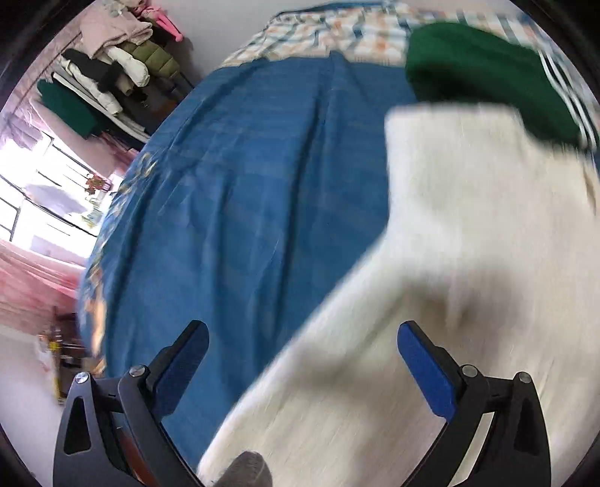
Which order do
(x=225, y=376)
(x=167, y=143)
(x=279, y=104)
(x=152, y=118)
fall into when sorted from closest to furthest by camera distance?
(x=225, y=376), (x=279, y=104), (x=167, y=143), (x=152, y=118)

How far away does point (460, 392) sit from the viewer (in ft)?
0.181

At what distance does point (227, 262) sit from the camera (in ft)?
0.857

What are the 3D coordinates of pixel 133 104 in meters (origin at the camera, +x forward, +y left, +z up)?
(0.805, 0.940, 0.833)

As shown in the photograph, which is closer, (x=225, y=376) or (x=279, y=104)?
(x=225, y=376)

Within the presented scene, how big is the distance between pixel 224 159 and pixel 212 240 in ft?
0.467

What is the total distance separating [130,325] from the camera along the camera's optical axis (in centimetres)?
28.6

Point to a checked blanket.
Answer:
(337, 33)

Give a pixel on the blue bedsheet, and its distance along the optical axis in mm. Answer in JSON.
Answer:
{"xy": [244, 206], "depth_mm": 281}

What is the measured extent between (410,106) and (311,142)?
159mm

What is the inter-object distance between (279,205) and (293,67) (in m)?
0.355

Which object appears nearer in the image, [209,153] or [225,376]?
[225,376]

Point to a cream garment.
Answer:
(431, 281)

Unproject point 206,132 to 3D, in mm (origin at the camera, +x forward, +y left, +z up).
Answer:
(374, 187, 237)

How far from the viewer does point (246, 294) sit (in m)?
0.239

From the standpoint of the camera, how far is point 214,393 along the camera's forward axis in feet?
0.682

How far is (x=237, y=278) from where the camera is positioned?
25.0 centimetres

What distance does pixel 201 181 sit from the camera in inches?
12.99

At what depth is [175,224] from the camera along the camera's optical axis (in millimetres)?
320

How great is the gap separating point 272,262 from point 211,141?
277 mm
